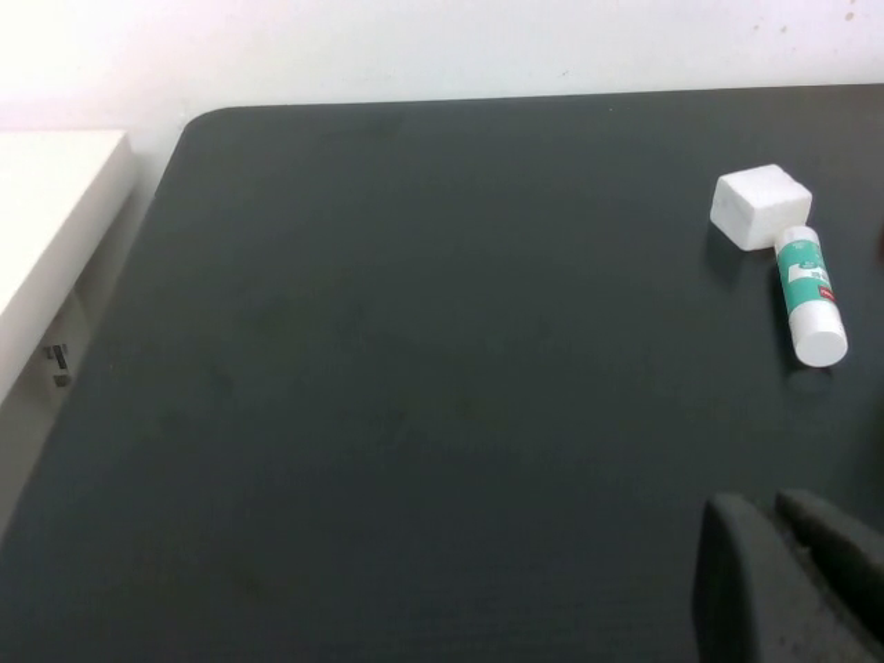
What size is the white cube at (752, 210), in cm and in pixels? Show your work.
Real size ≈ 4.3 cm
Endpoints: (727, 236), (789, 174)
Size in the image = √((789 − 727)² + (236 − 174)²) = 88 px
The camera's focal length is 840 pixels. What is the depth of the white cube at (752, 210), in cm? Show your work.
Depth = focal length × real size / size in the image = 840 × 4.3 / 88 = 41.0 cm
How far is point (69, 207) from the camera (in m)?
0.50
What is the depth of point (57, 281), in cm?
47.1
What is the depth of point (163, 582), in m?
0.28
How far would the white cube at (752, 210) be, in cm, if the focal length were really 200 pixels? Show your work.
Depth = focal length × real size / size in the image = 200 × 4.3 / 88 = 9.8 cm
